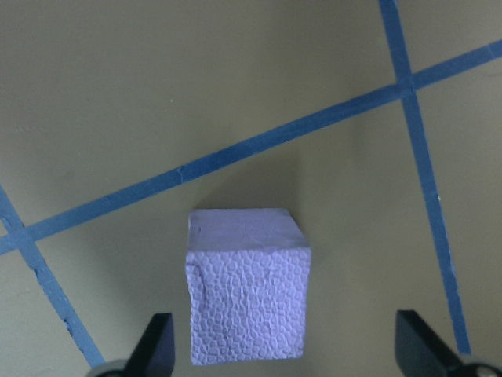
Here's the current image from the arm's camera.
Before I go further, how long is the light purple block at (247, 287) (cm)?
~8.0 cm

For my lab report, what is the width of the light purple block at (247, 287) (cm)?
~5.4 cm

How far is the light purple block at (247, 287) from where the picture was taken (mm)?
~163 mm

